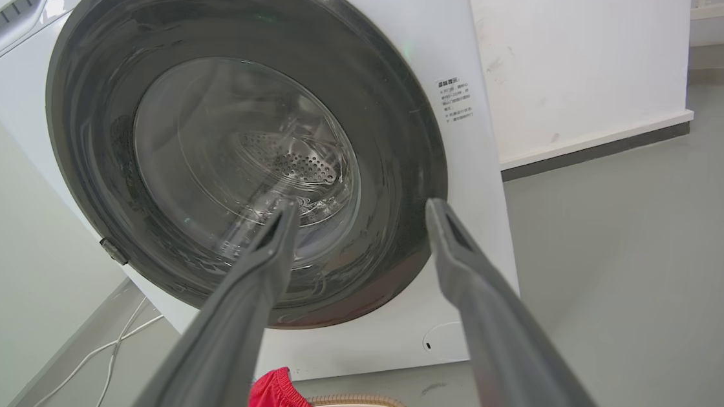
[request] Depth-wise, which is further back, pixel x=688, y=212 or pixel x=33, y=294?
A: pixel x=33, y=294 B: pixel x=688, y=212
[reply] A
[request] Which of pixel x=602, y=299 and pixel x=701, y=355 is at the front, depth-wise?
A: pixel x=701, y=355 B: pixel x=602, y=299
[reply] A
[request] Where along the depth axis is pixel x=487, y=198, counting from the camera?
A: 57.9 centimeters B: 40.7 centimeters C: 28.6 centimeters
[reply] B
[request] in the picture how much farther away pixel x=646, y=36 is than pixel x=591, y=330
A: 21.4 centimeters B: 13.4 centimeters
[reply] A
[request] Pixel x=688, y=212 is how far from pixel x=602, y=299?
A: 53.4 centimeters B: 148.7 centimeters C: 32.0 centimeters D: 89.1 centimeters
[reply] C
